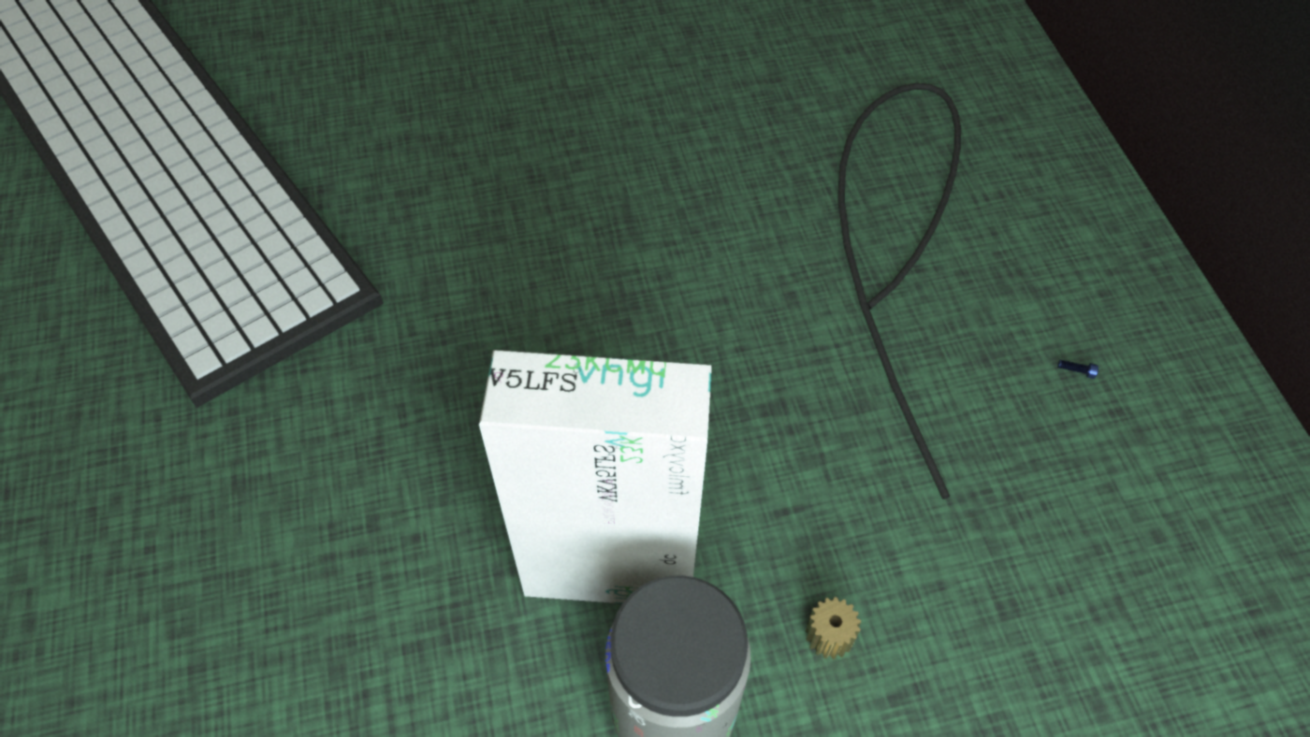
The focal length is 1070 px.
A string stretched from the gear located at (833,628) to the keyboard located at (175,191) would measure 0.518 meters.
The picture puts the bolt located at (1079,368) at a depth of 0.668 meters.
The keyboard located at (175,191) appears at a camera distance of 0.726 meters.
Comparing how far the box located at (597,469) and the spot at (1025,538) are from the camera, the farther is the spot at (1025,538).
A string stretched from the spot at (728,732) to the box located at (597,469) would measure 0.165 meters.
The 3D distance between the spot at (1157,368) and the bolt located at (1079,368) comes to 0.053 meters.
